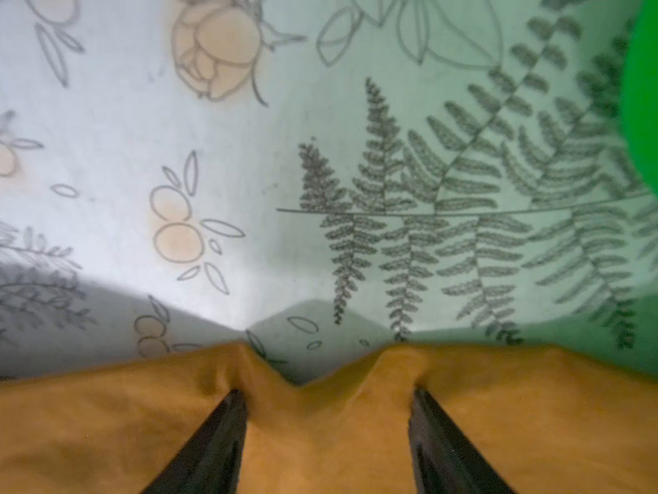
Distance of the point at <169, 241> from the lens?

about 73 mm

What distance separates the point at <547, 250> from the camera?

about 78 mm

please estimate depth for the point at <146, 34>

about 56 mm

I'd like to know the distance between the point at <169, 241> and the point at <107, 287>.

about 24 mm

